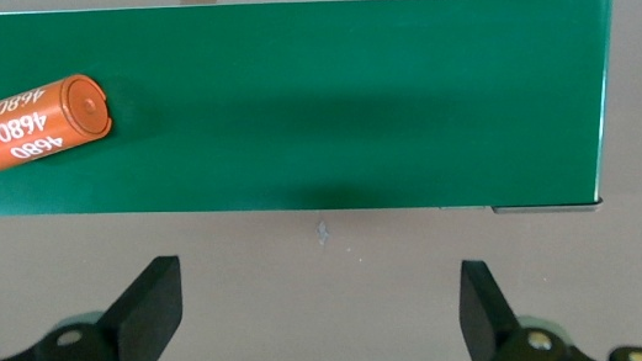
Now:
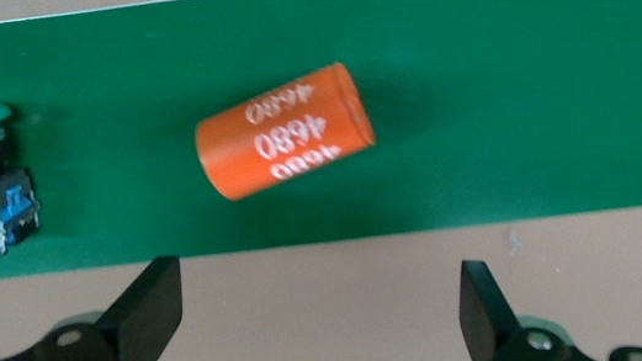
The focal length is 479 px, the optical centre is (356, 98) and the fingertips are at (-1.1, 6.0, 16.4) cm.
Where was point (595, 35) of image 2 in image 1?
[347, 68]
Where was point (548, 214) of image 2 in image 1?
[299, 208]
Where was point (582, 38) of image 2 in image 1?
[336, 70]
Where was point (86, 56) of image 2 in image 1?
out of view
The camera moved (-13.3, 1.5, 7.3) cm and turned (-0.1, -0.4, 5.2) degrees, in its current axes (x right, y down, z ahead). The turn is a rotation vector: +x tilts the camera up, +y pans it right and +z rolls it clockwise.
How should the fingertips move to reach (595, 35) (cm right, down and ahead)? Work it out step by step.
In image 1: (347, 68)
Lens distortion: small
With the camera's turn undone = (347, 68) rotated by (0.1, 0.4, -5.2) degrees = (348, 68)
Shift in x = 348 - 595 = -247 px
Pixels from centre = 348 - 356 = -8 px
Depth = (focal length * move right - pixels from centre * move ahead) / shift = (479 * (-13.3) - (-8) * 7.3) / (-247) = (-6370.7 - (-58.4)) / (-247) = -6312.3 / (-247) = 25.6 cm
Right of the camera = (x - centre x) * depth / focal length = (595 - 356) * 25.6 / 479 = 12.8 cm
Down from the camera = (y - centre y) * depth / focal length = (35 - 98) * 25.6 / 479 = -3.4 cm
From the fingertips = (right, down, depth) - fingertips = (12.8, -3.4, 25.6) - (-1.1, 6.0, 16.4) = (13.9, -9.4, 9.2) cm
Between the fingers? no
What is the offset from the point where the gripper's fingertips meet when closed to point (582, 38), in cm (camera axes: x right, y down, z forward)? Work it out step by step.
In image 1: (336, 70)
Lens distortion: small
With the camera's turn undone = (336, 70) rotated by (0.1, 0.4, -5.2) degrees = (337, 71)
Shift in x = 337 - 582 = -245 px
Pixels from centre = 337 - 356 = -19 px
Depth = (focal length * move right - pixels from centre * move ahead) / shift = (479 * (-13.3) - (-19) * 7.3) / (-245) = (-6370.7 - (-138.7)) / (-245) = -6232 / (-245) = 25.4 cm
Right of the camera = (x - centre x) * depth / focal length = (582 - 356) * 25.4 / 479 = 12.0 cm
Down from the camera = (y - centre y) * depth / focal length = (38 - 98) * 25.4 / 479 = -3.2 cm
From the fingertips = (right, down, depth) - fingertips = (12.0, -3.2, 25.4) - (-1.1, 6.0, 16.4) = (13.1, -9.2, 9.0) cm
Between the fingers? no
